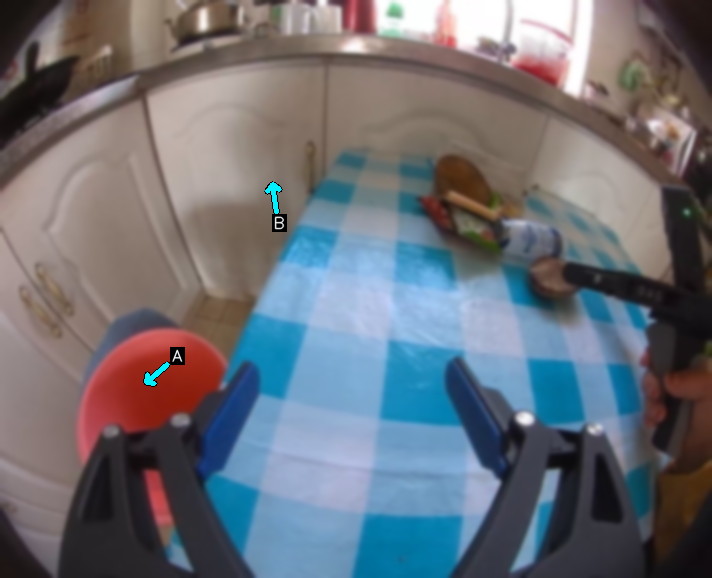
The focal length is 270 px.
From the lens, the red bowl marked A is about 272 millimetres away.
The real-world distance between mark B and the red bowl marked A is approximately 440 millimetres.
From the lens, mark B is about 525 millimetres away.
